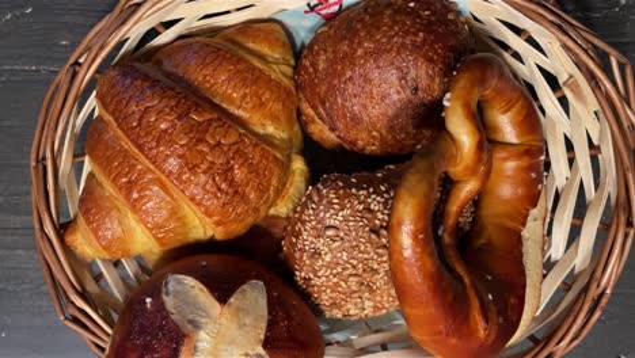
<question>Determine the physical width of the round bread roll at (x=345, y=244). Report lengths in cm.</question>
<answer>I'd estimate 7.3 centimetres.</answer>
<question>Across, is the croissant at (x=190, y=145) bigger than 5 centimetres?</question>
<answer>Yes</answer>
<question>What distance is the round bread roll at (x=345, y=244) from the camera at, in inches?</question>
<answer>Looks like 20.1 inches.</answer>
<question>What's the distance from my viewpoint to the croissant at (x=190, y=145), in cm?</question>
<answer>Roughly 49.1 centimetres.</answer>
